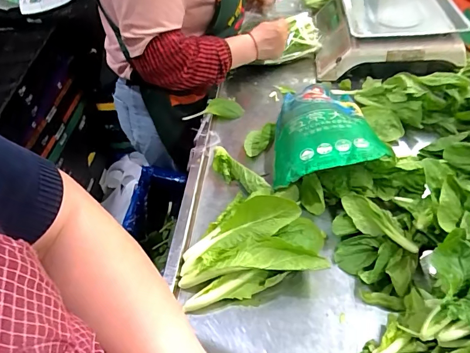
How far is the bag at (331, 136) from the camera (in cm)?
69.3
